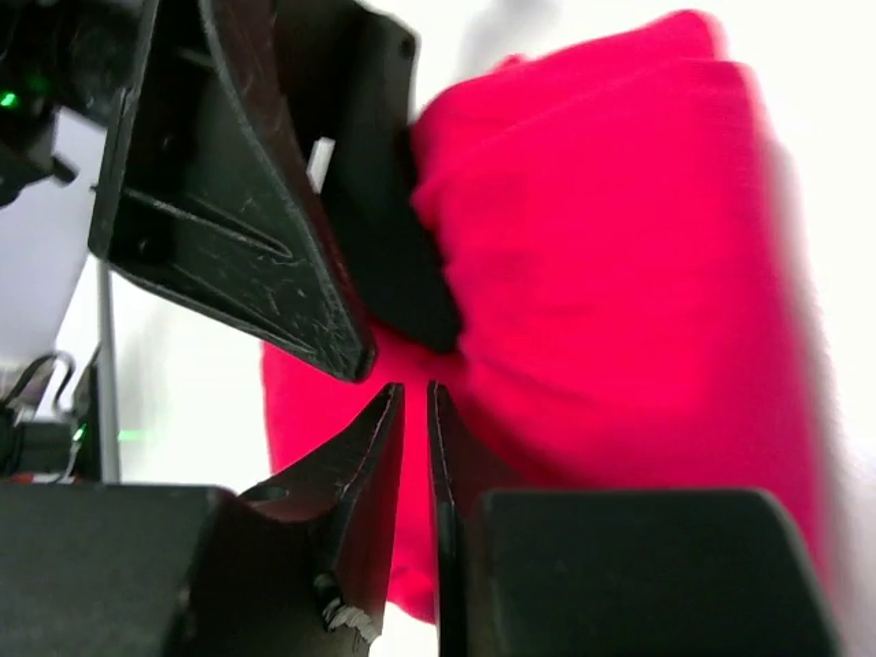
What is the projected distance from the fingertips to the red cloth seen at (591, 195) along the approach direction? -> 4.2cm.
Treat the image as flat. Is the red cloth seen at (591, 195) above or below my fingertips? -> Above.
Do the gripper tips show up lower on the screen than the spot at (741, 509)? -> No.
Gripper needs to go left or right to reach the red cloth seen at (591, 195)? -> Right.
